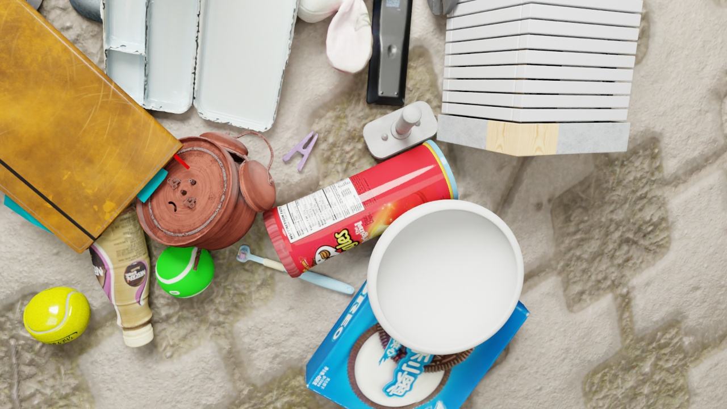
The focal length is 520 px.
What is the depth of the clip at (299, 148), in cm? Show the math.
Opposite edges: (317, 136), (297, 167)
Physical span across the view ≈ 4.4 cm
Span in pixels = √((317 - 297)² + (167 - 136)²) = 37 px
Depth = focal length · physical span / span in pixels = 520 · 4.4 / 37 = 61.8 cm
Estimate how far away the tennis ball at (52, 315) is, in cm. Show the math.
Opposite edges: (23, 315), (90, 315)
Physical span across the view ≈ 7.7 cm
Span in pixels = 90 - 23 = 67 px
Depth = focal length · physical span / span in pixels = 520 · 7.7 / 67 = 59.8 cm
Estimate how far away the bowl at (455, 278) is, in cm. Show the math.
Opposite edges: (366, 277), (523, 277)
Physical span across the view ≈ 17.9 cm
Span in pixels = 523 - 366 = 157 px
Depth = focal length · physical span / span in pixels = 520 · 17.9 / 157 = 59.3 cm
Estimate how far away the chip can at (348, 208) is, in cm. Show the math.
Opposite edges: (274, 248), (450, 169)
Physical span across the view ≈ 22.7 cm
Span in pixels = √((450 - 274)² + (248 - 169)²) = 193 px
Depth = focal length · physical span / span in pixels = 520 · 22.7 / 193 = 61.2 cm
